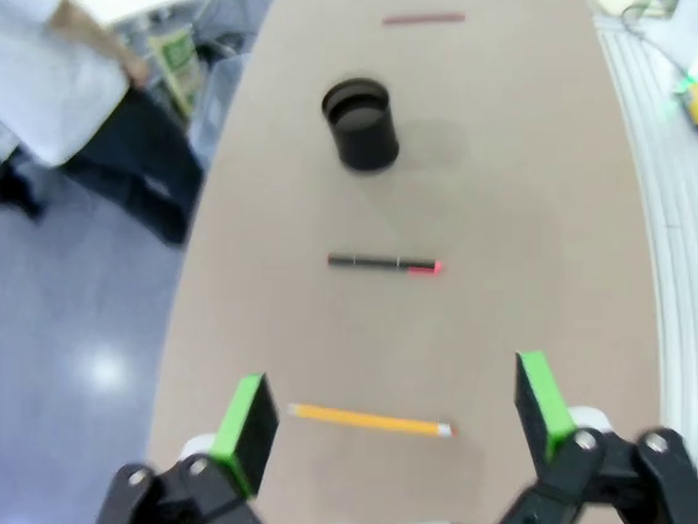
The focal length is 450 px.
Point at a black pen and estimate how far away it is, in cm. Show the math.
Position in the image: (394, 264)
Edges: (328, 258), (441, 268)
Size in the image = √((441 − 328)² + (268 − 258)²) = 113 px
Physical size ≈ 13.4 cm
Distance from the camera = focal length × physical size ÷ size in the image = 450 × 13.4 ÷ 113 = 53.4 cm
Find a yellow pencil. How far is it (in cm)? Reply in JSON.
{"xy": [308, 412], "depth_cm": 46.4}
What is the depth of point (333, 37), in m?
0.703
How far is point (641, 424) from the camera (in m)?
0.414
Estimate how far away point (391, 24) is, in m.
0.699
